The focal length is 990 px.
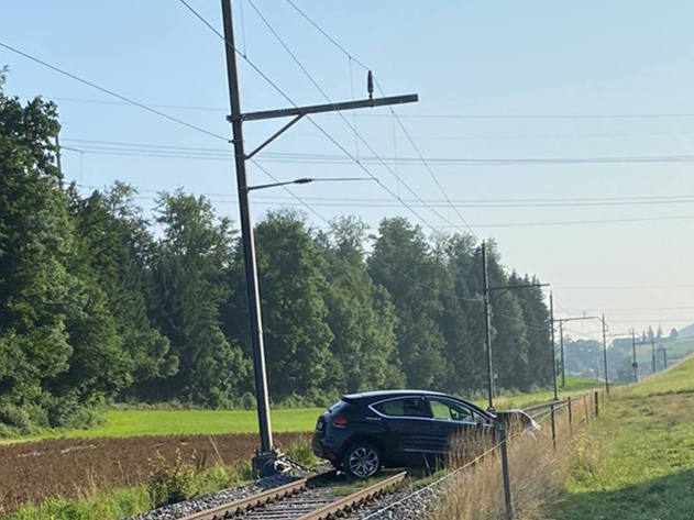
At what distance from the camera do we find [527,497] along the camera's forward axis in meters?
14.1

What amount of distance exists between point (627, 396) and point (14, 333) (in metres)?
39.6

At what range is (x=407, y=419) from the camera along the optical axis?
65.7 ft

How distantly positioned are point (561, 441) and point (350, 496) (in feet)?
17.7

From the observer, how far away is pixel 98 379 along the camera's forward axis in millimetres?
63617

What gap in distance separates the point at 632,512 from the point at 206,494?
25.3 feet

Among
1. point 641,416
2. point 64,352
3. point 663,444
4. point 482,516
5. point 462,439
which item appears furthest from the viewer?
point 64,352

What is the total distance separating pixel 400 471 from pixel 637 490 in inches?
220

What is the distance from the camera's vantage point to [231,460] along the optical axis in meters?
27.0

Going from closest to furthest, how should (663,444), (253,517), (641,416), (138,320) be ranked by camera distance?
(253,517) → (663,444) → (641,416) → (138,320)

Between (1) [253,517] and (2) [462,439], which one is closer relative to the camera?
(1) [253,517]

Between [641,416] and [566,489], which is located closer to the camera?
[566,489]

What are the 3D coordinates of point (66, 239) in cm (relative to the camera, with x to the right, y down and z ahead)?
(-1652, -123, 5833)

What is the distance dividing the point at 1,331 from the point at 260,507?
39957 millimetres

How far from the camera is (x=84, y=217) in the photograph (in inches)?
2807

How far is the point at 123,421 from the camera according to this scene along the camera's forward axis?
206 feet

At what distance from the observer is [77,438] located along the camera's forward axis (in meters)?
47.7

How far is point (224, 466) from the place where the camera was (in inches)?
907

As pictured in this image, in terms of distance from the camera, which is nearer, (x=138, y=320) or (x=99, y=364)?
(x=99, y=364)

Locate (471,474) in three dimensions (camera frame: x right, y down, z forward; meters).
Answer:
(1.70, 2.94, 13.61)

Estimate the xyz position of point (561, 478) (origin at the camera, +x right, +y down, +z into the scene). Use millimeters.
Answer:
(3644, 3719, 16914)

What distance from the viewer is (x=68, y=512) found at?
15.4m

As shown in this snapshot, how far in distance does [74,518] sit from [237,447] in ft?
58.6
